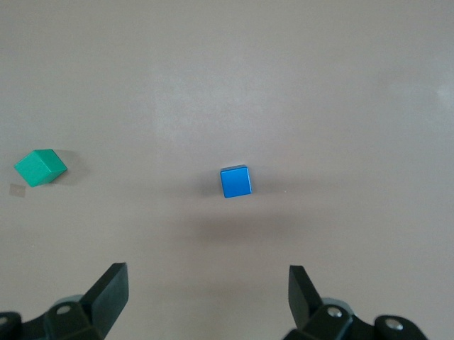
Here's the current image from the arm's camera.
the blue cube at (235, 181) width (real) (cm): 5.2
